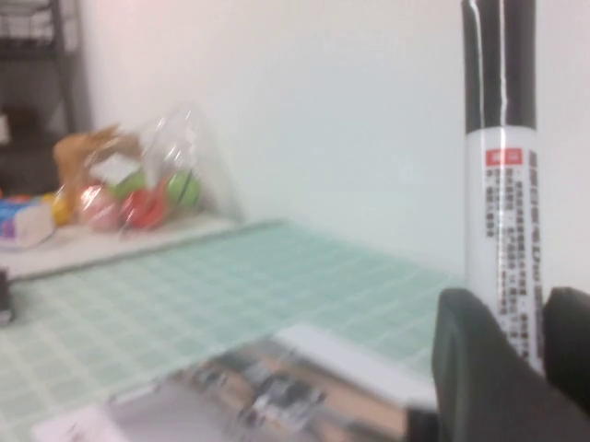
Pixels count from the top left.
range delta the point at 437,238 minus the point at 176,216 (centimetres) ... -30.1
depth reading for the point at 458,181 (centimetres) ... 72.1
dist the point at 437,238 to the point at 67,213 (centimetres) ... 67.2
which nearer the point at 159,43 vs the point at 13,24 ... point at 159,43
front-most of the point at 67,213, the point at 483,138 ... point at 483,138
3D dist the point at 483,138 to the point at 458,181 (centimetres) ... 63.9
